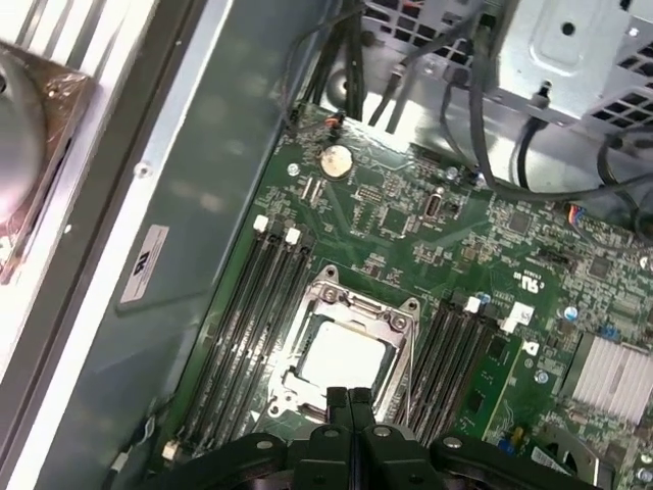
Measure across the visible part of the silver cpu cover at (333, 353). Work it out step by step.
Real size ≈ 7.5 cm
Edges: (289, 335), (400, 380)
Size in pixels = sqrt((400 - 289)^2 + (380 - 335)^2) = 120 px
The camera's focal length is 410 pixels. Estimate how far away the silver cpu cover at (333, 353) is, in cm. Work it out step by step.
Distance from the camera = focal length * real size / size in pixels = 410 * 7.5 / 120 = 25.6 cm
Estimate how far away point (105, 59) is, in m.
0.286
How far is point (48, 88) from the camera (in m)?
0.277
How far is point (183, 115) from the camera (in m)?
0.110
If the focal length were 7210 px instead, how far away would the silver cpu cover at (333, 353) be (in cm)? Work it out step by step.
Distance from the camera = focal length * real size / size in pixels = 7210 * 7.5 / 120 = 450.6 cm
